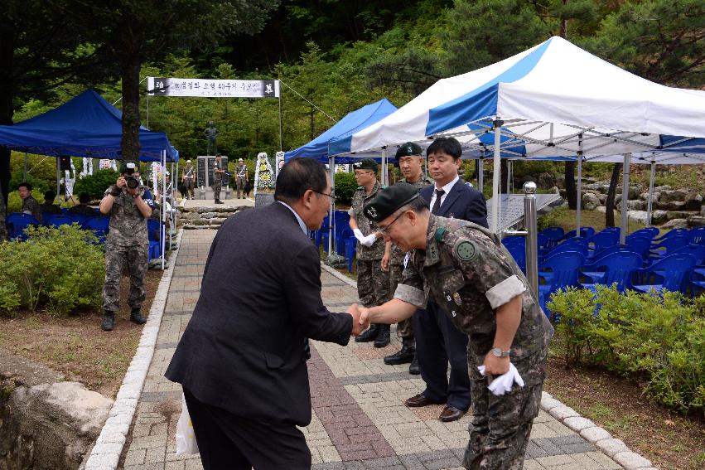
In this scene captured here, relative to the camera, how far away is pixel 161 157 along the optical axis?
44.6ft

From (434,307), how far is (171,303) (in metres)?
5.44

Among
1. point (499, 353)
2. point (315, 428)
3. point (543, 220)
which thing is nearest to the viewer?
point (499, 353)

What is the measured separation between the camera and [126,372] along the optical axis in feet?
18.5

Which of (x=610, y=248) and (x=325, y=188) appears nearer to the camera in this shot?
(x=325, y=188)

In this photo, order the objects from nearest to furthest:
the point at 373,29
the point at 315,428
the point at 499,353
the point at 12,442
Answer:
1. the point at 499,353
2. the point at 315,428
3. the point at 12,442
4. the point at 373,29

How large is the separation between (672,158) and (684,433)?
965cm

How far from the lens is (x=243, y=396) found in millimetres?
2248

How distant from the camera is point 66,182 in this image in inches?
925

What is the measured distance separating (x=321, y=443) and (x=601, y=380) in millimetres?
2587

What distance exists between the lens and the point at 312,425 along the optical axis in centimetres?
440

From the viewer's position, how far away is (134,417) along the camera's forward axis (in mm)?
4551

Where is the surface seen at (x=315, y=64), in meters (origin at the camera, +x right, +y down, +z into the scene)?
(-2.16, -9.90, 35.28)

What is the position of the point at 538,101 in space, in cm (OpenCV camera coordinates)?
(185, -132, 603)

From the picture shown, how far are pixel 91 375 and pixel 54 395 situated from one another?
64 cm

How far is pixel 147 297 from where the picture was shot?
9.28m

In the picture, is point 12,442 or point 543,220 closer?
point 12,442

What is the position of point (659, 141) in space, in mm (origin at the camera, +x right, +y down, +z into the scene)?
(4556, -1391, 9039)

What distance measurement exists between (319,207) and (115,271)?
541 cm

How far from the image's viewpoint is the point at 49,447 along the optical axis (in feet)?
15.7

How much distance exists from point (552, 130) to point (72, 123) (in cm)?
850

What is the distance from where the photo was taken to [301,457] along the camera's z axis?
239cm

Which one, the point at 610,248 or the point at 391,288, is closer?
the point at 391,288
